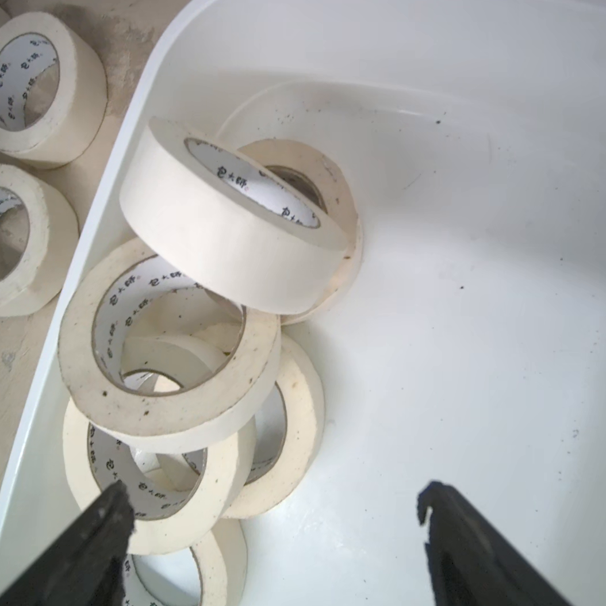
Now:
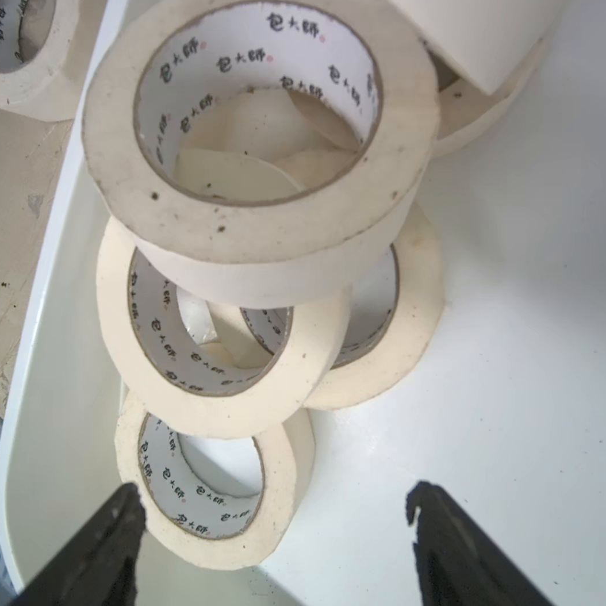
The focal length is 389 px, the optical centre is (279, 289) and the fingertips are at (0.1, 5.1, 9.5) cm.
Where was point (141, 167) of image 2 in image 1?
[96, 374]
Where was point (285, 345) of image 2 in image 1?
[204, 473]
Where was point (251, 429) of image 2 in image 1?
[183, 542]
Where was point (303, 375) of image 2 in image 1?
[217, 496]
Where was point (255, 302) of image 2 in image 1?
[176, 451]
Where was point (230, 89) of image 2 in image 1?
[160, 293]
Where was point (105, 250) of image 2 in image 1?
[69, 414]
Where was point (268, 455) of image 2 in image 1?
[204, 563]
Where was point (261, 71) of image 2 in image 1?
[180, 281]
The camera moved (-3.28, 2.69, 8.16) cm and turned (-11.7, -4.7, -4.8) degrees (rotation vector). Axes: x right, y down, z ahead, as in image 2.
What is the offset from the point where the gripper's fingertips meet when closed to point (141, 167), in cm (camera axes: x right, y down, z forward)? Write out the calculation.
In image 1: (96, 374)
Lens distortion: small, but non-square pixels can throw off triangulation
Estimated depth ≈ 12.1 cm
Right of the camera ≈ -4.3 cm
Down from the camera ≈ -3.6 cm
From the fingertips = (right, down, depth) − fingertips = (-4.3, -3.6, 12.1) − (0.1, 5.1, 9.5) = (-4.4, -8.7, 2.6) cm
Is that point where the fingertips would close? no
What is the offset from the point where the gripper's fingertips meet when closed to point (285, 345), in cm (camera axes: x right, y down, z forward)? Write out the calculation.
In image 1: (204, 473)
Lens distortion: small
With the camera's turn undone = (204, 473) rotated by (11.7, 4.7, 4.8) degrees = (230, 377)
Parallax in x = 230 − 285 = -55 px
Pixels from centre = 230 − 279 = -49 px
Depth = (focal length × move right − pixels from centre × move ahead) ÷ parallax = (389 × (-3.28) − (-49) × 8.16) ÷ (-55) = (-1275.92 − (-399.84)) ÷ (-55) = -876.08 ÷ (-55) = 15.9 cm
Right of the camera ≈ 0.3 cm
Down from the camera ≈ 2.1 cm
From the fingertips = (right, down, depth) − fingertips = (0.3, 2.1, 15.9) − (0.1, 5.1, 9.5) = (0.2, -3.0, 6.4) cm
Is that point where the fingertips would close? no
